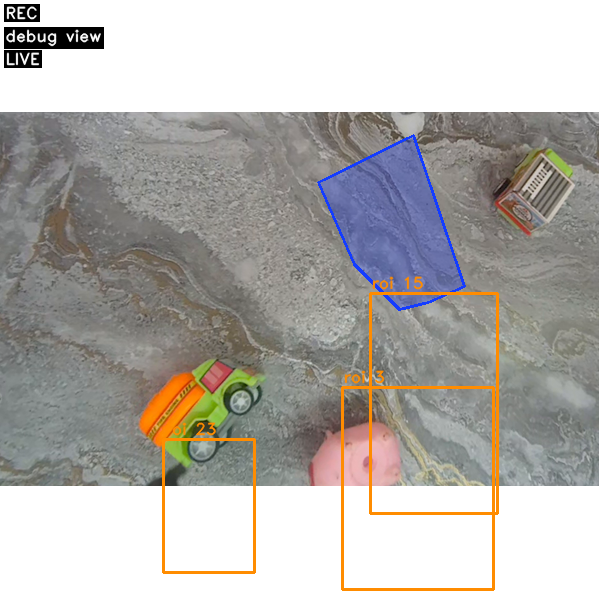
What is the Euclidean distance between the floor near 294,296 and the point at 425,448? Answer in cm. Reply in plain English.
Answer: Around 10.5 cm, point to point.
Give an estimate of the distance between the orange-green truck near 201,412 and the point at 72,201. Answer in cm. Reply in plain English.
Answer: About 12.4 cm, straight-line.
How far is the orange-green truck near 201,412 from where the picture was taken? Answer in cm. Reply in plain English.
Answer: Depth: 21.4 cm.
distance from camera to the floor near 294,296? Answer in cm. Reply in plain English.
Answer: Roughly 24.4 cm from the viewpoint.
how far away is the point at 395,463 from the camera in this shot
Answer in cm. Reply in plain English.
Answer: Approximately 21.4 cm.
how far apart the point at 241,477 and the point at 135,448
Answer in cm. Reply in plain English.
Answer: About 5.2 cm, straight-line.
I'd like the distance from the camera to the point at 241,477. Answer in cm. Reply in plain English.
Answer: Depth: 23.7 cm.
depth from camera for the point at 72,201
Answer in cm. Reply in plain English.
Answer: About 24.9 cm from the camera.
